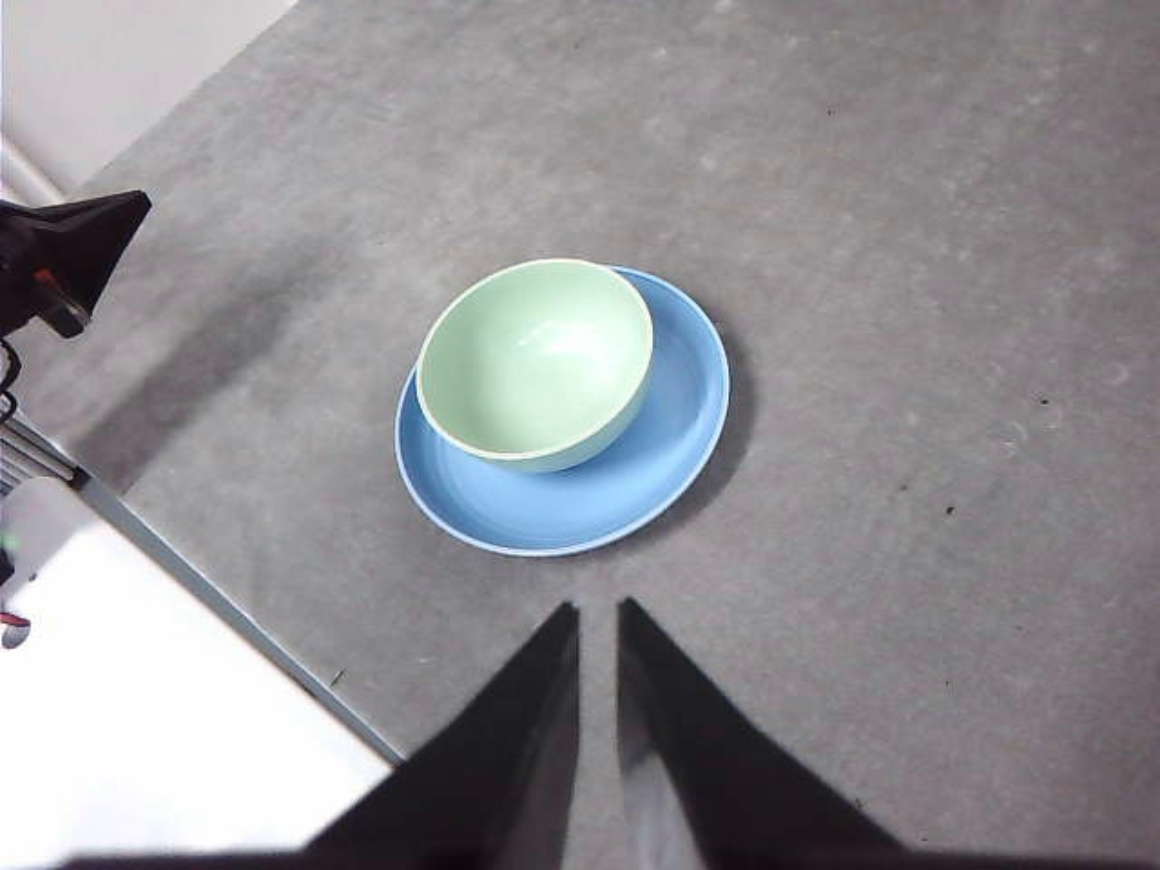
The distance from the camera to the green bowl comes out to 20 in.
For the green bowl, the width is 5 in.
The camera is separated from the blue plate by 18 in.
